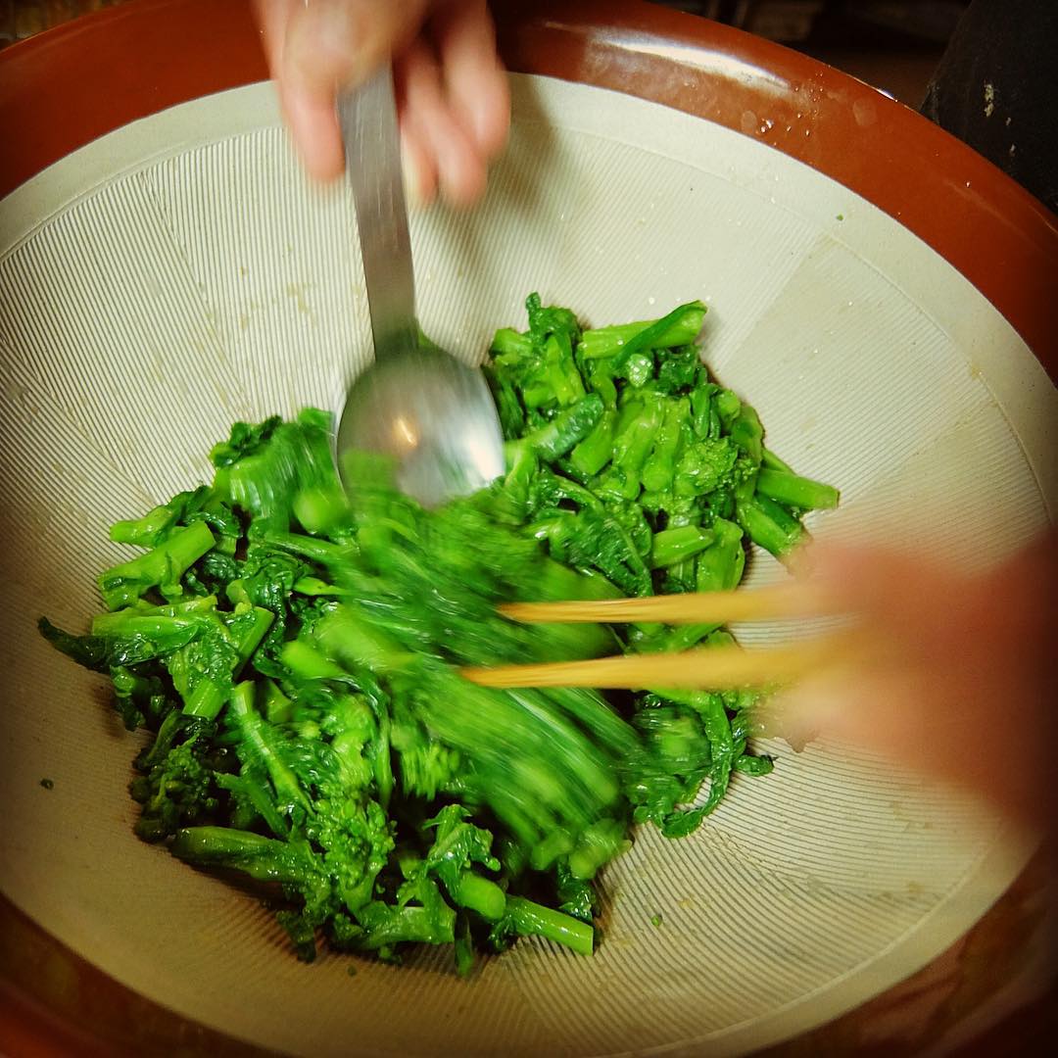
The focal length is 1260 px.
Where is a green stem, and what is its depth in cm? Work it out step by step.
Location: (646, 333)
Edges: (580, 349), (704, 317)
Size in pixels = √((704 - 580)² + (349 - 317)²) = 128 px
Real size ≈ 4.7 cm
Depth = focal length · real size / size in pixels = 1260 · 4.7 / 128 = 46.3 cm
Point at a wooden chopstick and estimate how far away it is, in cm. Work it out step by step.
Location: (677, 669)
Edges: (467, 678), (848, 652)
Size in pixels = √((848 - 467)² + (678 - 652)²) = 382 px
Real size ≈ 11.7 cm
Depth = focal length · real size / size in pixels = 1260 · 11.7 / 382 = 38.6 cm
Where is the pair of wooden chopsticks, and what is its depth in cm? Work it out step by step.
Location: (688, 660)
Edges: (462, 670), (846, 635)
Size in pixels = √((846 - 462)² + (670 - 635)²) = 386 px
Real size ≈ 12.1 cm
Depth = focal length · real size / size in pixels = 1260 · 12.1 / 386 = 39.5 cm
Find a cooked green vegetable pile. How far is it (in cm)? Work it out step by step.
Location: (389, 619)
Edges: (142, 835), (764, 448)
Size in pixels = √((764 - 142)² + (835 - 448)²) = 733 px
Real size ≈ 24.1 cm
Depth = focal length · real size / size in pixels = 1260 · 24.1 / 733 = 41.4 cm
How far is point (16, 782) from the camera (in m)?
0.34
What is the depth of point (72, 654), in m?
0.39
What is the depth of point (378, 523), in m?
0.42
